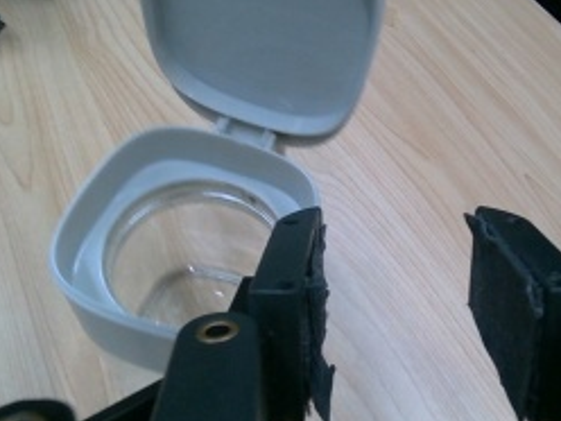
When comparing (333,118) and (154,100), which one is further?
(154,100)

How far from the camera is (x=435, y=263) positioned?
282mm

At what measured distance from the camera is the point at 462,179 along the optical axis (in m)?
0.320

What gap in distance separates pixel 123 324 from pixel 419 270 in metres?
0.186

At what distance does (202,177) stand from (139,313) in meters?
0.095

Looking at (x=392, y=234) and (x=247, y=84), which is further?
(x=392, y=234)

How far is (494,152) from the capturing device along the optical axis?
33.8 centimetres

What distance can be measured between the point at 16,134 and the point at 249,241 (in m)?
0.149

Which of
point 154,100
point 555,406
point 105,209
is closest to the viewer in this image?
point 555,406

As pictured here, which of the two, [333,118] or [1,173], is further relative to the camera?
[1,173]

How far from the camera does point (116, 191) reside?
0.579 feet

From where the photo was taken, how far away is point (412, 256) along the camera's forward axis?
11.15 inches

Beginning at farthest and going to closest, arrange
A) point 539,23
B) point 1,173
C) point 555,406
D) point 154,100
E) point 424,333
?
point 539,23
point 154,100
point 1,173
point 424,333
point 555,406

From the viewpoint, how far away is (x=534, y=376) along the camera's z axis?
2.75 inches

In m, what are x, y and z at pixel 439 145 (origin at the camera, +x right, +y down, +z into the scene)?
(0.113, -0.046, 0.336)

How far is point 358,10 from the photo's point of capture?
0.153 meters

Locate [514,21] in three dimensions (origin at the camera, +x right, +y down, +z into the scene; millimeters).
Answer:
(222, -180, 439)

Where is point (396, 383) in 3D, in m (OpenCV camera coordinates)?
(0.059, 0.087, 0.241)

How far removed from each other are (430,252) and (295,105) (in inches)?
5.75

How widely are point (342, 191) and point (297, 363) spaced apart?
0.236 meters

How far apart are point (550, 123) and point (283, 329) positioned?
1.212ft

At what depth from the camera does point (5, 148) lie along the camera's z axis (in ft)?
0.988

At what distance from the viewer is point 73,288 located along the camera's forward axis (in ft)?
0.478
